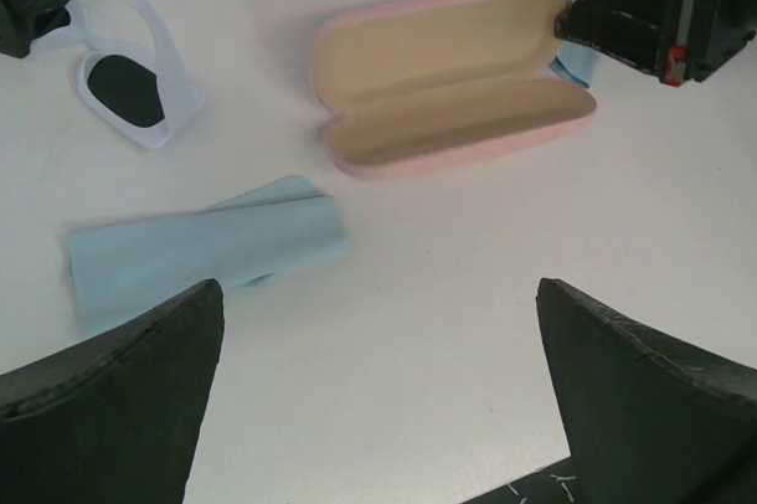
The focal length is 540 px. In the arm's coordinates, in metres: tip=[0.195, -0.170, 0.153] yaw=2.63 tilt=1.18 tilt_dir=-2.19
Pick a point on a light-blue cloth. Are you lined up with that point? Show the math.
Light-blue cloth: at (272, 230)
Going straight down, the gripper lands at: (314, 339)
Error right in the picture ≈ -0.026 m
Error up in the picture ≈ 0.058 m
Picture right, in the arm's axes = (cos(yaw), sin(yaw)) = (cos(2.63), sin(2.63)) = (-0.872, 0.490)
Picture up, in the arm's axes = (-sin(yaw), cos(yaw)) = (-0.490, -0.872)
Move = error right × picture right + error up × picture up = -0.026 × (-0.872, 0.490) + 0.058 × (-0.490, -0.872) = (-0.006, -0.063) m
Target = tip + move = (0.195, -0.170) + (-0.006, -0.063) = (0.189, -0.233) m
Length of the move = √((-0.006)² + (-0.063)²) = 0.063 m
Lined up (within 0.02 m)? 0.063 ≥ 0.02, so no
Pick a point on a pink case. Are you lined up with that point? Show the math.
Pink case: at (425, 62)
Going straight down, the gripper lands at: (314, 339)
Error right in the picture ≈ 0.055 m
Error up in the picture ≈ 0.157 m
Picture right, in the arm's axes = (cos(yaw), sin(yaw)) = (cos(2.63), sin(2.63)) = (-0.872, 0.490)
Picture up, in the arm's axes = (-sin(yaw), cos(yaw)) = (-0.490, -0.872)
Move = error right × picture right + error up × picture up = 0.055 × (-0.872, 0.490) + 0.157 × (-0.490, -0.872) = (-0.125, -0.110) m
Target = tip + move = (0.195, -0.170) + (-0.125, -0.110) = (0.070, -0.280) m
Length of the move = √((-0.125)² + (-0.110)²) = 0.167 m
Lined up (within 0.02 m)? 0.167 ≥ 0.02, so no
